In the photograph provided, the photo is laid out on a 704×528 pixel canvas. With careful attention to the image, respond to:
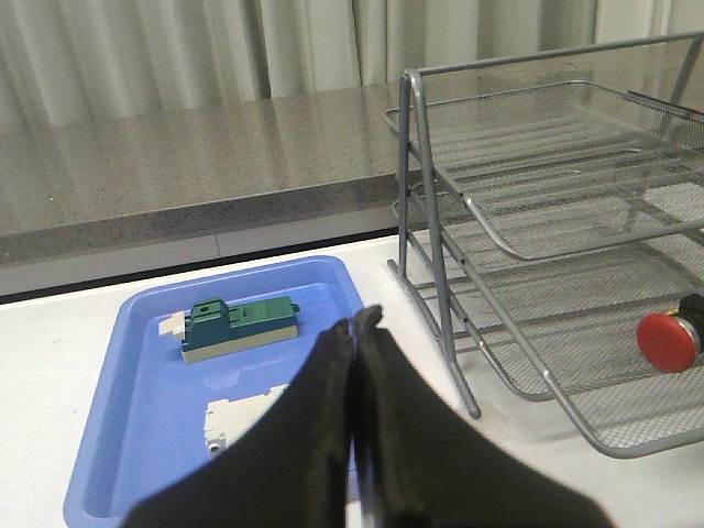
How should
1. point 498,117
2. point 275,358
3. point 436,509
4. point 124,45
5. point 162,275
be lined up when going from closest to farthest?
point 436,509 → point 275,358 → point 498,117 → point 162,275 → point 124,45

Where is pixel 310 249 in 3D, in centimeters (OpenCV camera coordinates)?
(-6.1, 1.4, 77.6)

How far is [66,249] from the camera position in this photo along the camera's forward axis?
2.298 ft

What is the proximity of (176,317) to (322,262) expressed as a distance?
0.188 meters

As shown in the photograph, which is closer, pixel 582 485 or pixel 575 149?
pixel 582 485

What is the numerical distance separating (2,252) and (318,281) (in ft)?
1.313

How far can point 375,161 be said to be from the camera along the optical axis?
0.787 meters

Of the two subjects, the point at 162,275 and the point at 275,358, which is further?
the point at 162,275

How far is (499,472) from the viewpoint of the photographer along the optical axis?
0.211ft

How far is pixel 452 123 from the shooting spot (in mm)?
655

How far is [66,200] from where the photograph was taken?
765 millimetres

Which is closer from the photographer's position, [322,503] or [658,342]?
[322,503]

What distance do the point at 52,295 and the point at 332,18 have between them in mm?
806

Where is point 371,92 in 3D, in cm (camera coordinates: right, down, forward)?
(4.1, -32.6, 120.1)

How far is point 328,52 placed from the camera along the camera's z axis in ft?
3.997

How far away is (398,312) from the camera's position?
610mm

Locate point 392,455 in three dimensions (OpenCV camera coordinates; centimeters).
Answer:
(0.5, 2.8, 6.9)

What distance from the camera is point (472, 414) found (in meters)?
0.455

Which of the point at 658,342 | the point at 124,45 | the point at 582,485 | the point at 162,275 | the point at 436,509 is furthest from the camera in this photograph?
the point at 124,45

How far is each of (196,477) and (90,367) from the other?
1.912 ft

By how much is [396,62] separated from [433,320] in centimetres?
86.3

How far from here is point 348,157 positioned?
816mm

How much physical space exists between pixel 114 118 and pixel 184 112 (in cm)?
15.6
